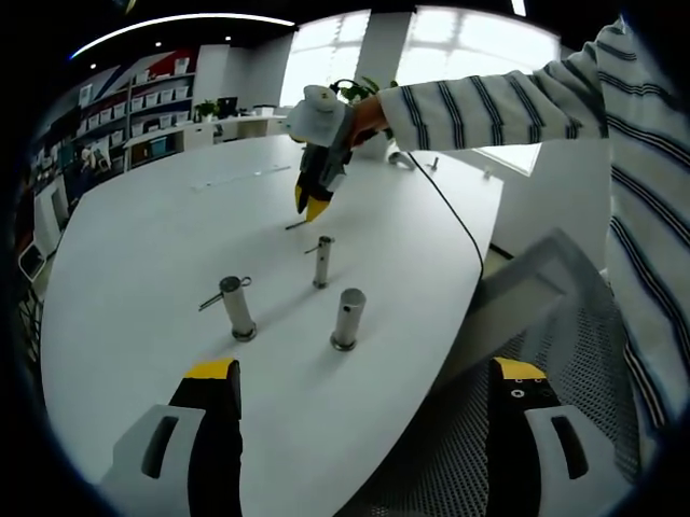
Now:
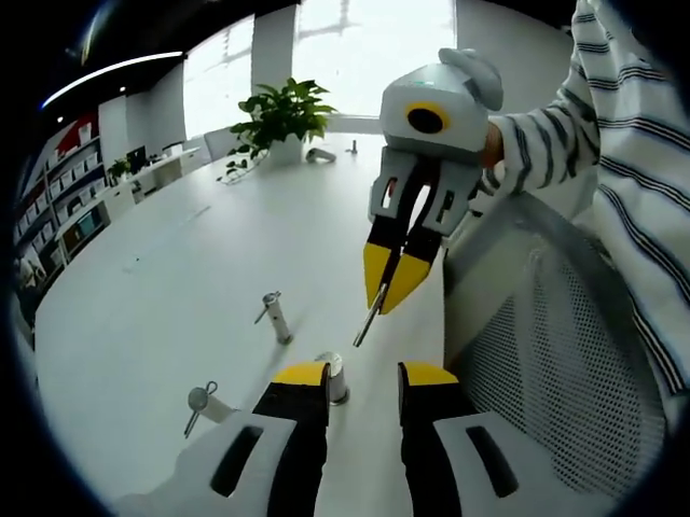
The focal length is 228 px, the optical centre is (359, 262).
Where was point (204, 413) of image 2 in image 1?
[227, 298]
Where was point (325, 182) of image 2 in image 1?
[399, 184]
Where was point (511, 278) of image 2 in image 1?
[530, 311]
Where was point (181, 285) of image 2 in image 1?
[244, 216]
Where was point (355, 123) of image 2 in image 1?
hidden
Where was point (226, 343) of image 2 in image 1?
[267, 270]
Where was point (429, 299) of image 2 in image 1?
[453, 305]
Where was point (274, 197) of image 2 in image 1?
[350, 180]
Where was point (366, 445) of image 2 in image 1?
[347, 394]
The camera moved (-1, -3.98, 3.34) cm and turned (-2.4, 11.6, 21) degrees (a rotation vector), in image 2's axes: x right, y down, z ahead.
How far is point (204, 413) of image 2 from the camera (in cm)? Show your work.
Match in image 1: (227, 298)
Lens distortion: too large to triangulate
Depth ≈ 10.0 cm
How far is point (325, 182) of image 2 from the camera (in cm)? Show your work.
Match in image 1: (399, 184)
Lens distortion: small
With the camera's turn undone = (399, 184) rotated by (2.4, -11.6, -21) degrees = (321, 173)
Disparity in y = 173 - 182 = -9 px, too small to triangulate
Depth ≈ 62.1 cm
